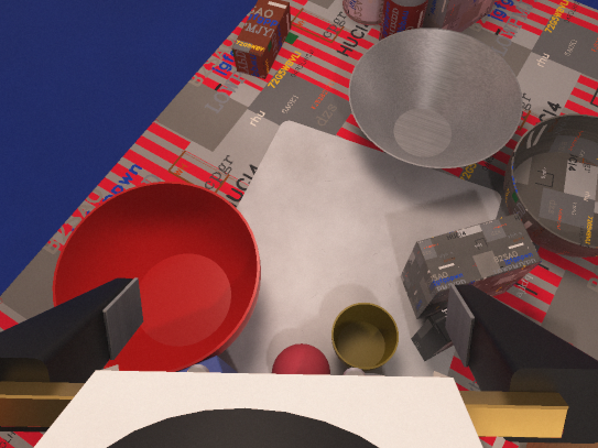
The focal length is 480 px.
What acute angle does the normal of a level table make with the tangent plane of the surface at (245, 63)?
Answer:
Approximately 0°.
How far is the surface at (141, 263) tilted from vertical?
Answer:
Approximately 43°.
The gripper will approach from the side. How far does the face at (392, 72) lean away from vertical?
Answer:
Approximately 39°.
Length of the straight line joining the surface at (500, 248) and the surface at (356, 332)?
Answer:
Approximately 0.145m.
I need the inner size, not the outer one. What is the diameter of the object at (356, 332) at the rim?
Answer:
Approximately 0.052m.
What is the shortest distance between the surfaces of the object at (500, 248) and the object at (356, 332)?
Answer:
Approximately 0.030m.
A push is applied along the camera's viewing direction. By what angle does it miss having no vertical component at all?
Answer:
Approximately 65°.
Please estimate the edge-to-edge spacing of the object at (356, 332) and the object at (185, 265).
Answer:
Approximately 0.065m.
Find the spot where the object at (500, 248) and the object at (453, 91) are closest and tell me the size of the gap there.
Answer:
Approximately 0.063m.
